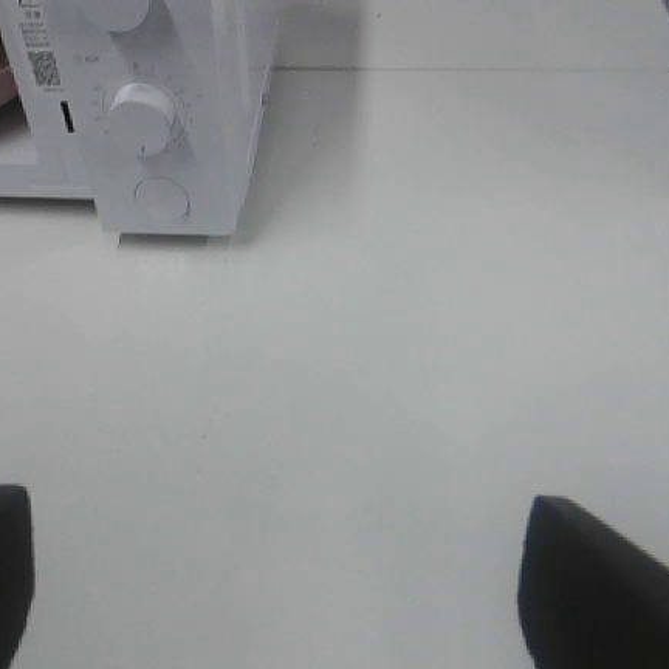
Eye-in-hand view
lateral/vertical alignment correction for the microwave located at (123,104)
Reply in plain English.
8.2 cm to the left and 4.3 cm up should do it.
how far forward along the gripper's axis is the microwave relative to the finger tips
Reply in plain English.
The microwave is 35.1 cm ahead.
